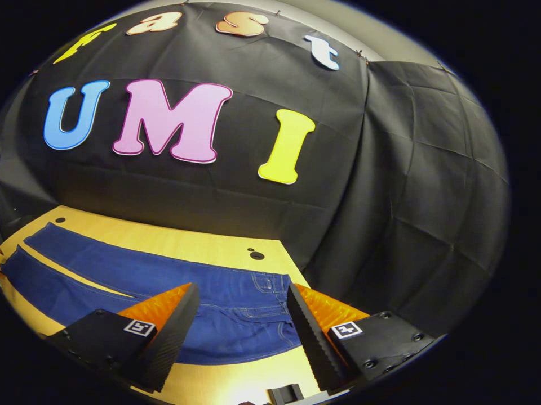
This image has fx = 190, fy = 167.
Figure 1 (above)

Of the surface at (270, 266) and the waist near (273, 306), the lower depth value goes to the waist near (273, 306).
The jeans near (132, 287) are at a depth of 11 inches.
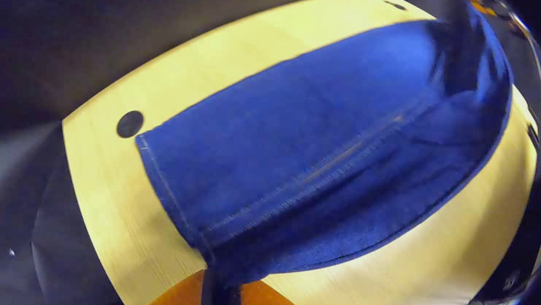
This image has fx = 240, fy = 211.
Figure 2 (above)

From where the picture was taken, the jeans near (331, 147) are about 11 inches away.
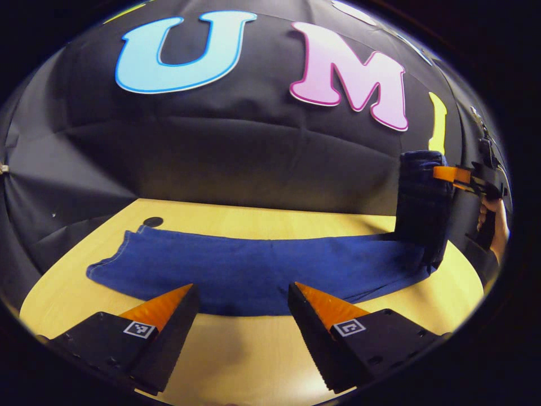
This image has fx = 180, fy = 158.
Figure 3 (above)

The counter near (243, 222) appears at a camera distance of 17 inches.
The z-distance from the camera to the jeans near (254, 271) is 11 inches.
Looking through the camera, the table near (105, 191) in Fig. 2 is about 10 inches away.
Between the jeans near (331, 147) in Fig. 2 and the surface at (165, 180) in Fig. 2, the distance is 8 inches.
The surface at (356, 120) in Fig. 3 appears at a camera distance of 13 inches.
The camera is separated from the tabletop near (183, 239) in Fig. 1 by 23 inches.
